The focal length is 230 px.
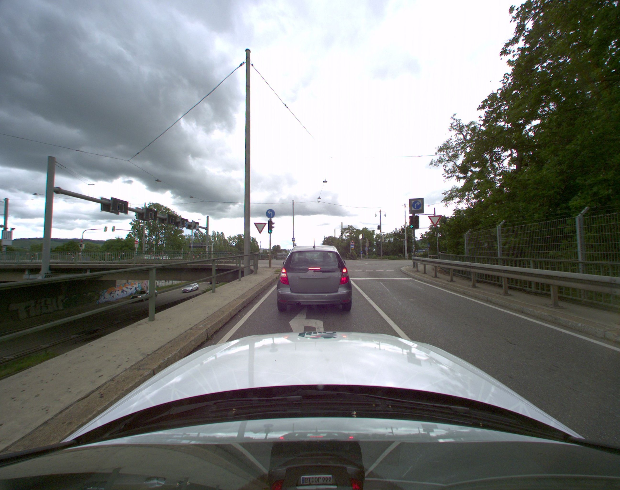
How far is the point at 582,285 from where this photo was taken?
15.0 ft

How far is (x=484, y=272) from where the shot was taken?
721 centimetres

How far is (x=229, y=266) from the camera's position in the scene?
16.3 metres

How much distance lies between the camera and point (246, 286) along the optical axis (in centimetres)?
774

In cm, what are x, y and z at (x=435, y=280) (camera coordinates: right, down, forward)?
(499, 150, 954)

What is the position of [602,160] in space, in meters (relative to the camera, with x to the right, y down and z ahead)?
(9.79, -2.79, 7.87)

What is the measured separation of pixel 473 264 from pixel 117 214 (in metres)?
29.5

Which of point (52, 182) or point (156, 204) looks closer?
point (52, 182)

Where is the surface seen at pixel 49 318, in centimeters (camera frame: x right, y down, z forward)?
(-3279, 907, 2868)

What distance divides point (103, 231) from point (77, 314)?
20944 millimetres

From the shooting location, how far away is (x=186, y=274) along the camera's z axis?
18353 millimetres

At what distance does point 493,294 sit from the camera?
650 centimetres

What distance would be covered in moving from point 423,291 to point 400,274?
501cm

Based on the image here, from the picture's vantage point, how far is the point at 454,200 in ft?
67.1

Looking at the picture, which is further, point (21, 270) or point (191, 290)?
point (191, 290)

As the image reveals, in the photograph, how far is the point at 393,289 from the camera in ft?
26.5

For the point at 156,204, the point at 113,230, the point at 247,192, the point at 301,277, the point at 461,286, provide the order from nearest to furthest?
the point at 301,277 < the point at 461,286 < the point at 247,192 < the point at 113,230 < the point at 156,204

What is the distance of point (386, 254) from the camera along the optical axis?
172ft

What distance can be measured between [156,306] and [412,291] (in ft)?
124

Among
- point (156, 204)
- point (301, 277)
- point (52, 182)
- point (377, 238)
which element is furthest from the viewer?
point (156, 204)

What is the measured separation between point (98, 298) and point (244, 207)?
40.2m

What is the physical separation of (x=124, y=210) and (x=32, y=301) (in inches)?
737

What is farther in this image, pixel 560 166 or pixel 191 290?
pixel 191 290
